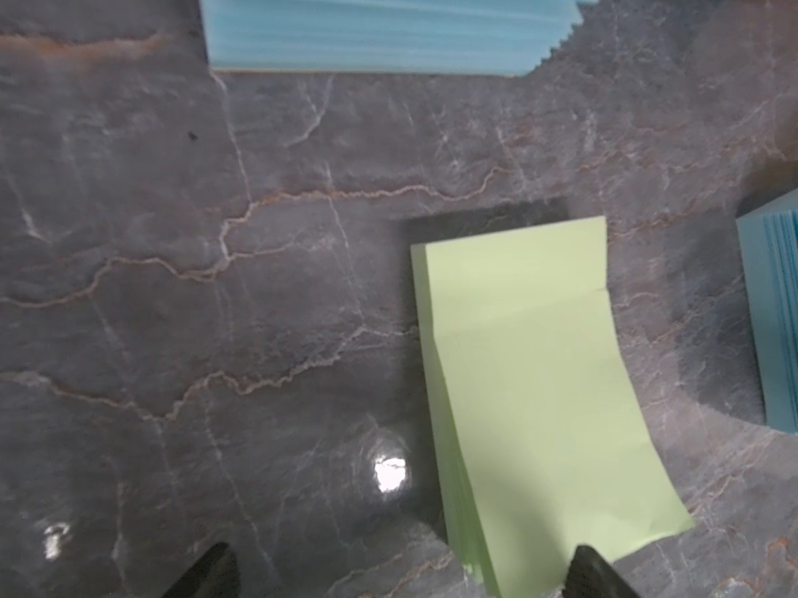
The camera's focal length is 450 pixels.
Which way should the end effector shift to line up with the green page near [551, 472], left or right? -> right
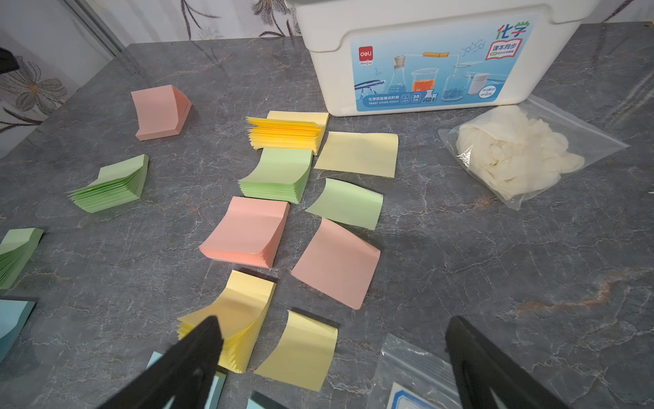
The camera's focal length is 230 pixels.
Which way should the end effector shift to line up with the green page near [346, 203], left or right? -> right
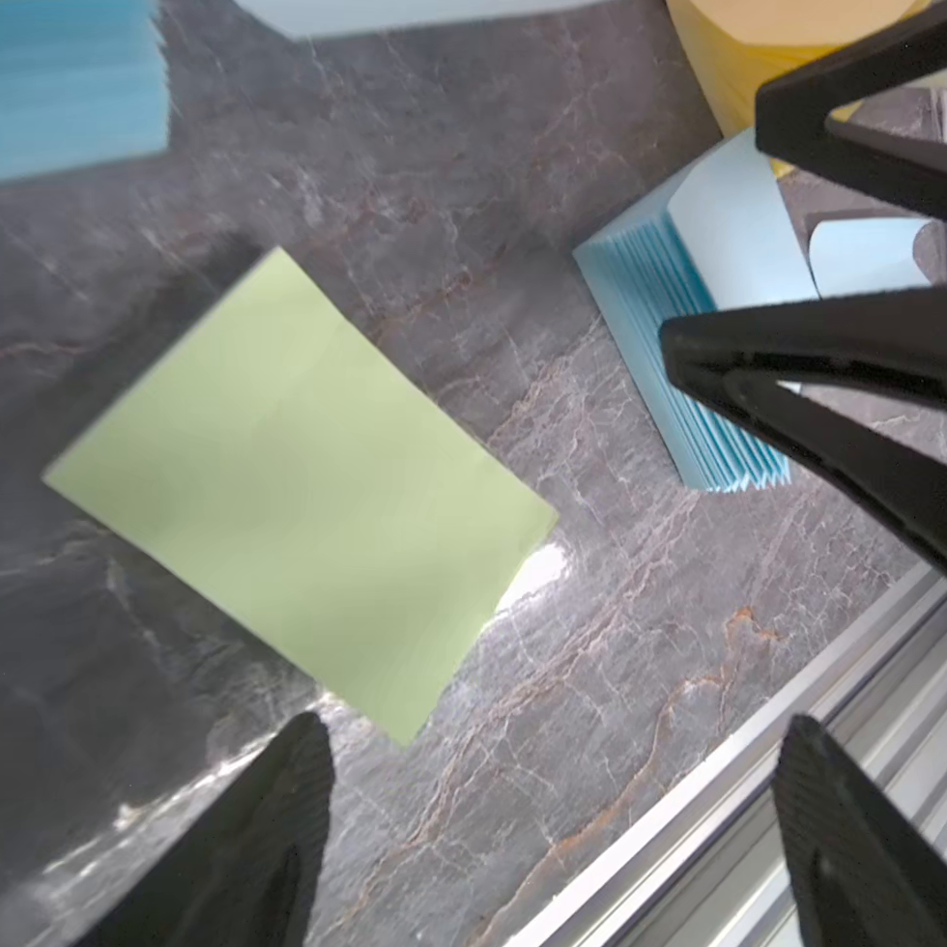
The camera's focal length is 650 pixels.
Which way should the end effector shift to line up with the green page near [274, 464], left or right? -> left
